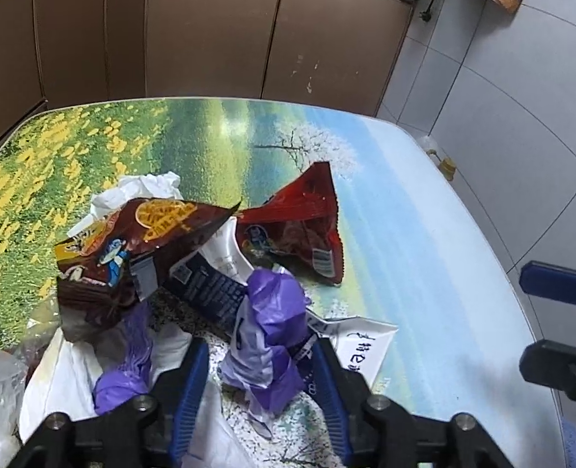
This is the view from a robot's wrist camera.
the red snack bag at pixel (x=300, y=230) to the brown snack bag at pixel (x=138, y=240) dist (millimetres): 95
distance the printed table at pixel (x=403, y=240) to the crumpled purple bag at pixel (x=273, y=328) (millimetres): 181
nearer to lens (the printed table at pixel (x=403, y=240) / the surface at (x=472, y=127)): printed table at pixel (x=403, y=240)
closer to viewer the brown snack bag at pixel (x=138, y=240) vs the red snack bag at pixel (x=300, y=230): brown snack bag
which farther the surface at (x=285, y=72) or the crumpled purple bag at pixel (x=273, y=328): surface at (x=285, y=72)
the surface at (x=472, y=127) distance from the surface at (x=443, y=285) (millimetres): 770
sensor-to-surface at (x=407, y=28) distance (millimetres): 837
